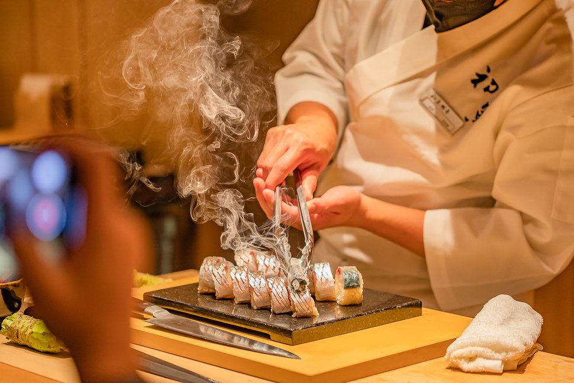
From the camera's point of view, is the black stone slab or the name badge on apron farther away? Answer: the name badge on apron
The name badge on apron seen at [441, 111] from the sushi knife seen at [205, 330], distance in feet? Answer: They're about 1.8 ft apart.
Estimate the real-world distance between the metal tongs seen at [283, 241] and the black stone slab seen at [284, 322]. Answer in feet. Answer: Around 0.6 ft, point to point.
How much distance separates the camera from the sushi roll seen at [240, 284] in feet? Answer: Approximately 4.1 ft.
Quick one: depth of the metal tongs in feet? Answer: Close to 4.3 ft.
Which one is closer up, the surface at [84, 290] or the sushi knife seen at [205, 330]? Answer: It's the surface at [84, 290].
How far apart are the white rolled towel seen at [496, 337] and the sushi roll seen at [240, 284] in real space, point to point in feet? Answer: Around 1.1 ft.
